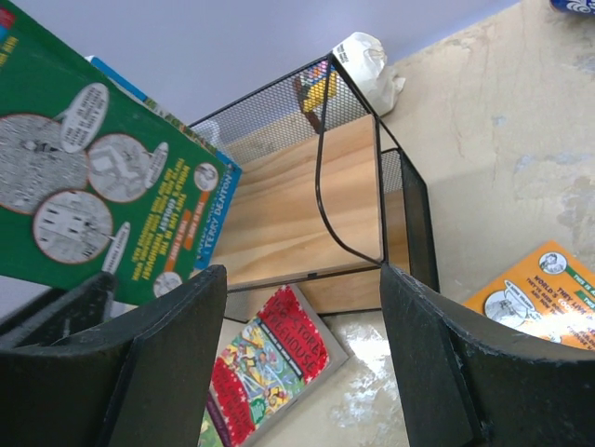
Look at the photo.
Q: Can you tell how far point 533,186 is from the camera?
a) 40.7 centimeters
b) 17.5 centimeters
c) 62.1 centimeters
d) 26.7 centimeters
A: a) 40.7 centimeters
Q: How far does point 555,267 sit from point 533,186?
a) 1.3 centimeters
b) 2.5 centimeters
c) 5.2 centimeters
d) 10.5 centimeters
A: d) 10.5 centimeters
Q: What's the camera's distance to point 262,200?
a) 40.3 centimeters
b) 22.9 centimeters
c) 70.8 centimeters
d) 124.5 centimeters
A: a) 40.3 centimeters
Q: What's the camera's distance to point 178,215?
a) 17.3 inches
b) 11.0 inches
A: b) 11.0 inches
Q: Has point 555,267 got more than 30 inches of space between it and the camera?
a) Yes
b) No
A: b) No
